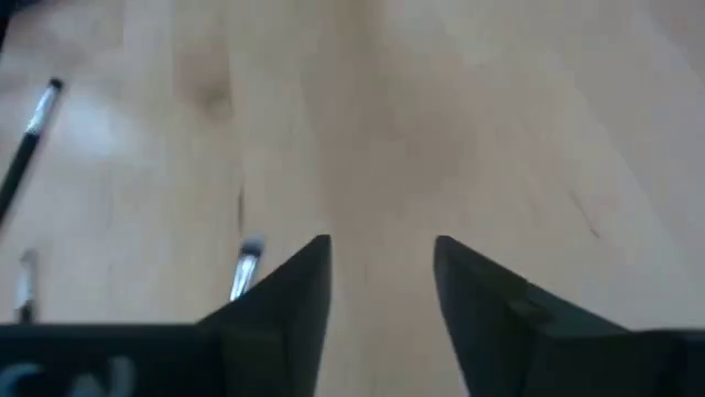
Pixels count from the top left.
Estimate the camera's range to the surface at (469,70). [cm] about 22.0 cm
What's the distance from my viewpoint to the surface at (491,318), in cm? about 7.2 cm
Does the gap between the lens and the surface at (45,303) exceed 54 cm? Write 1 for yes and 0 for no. 0
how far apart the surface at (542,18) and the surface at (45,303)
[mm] about 368 mm
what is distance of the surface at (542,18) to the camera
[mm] about 221 mm
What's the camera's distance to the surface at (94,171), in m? about 0.266 m
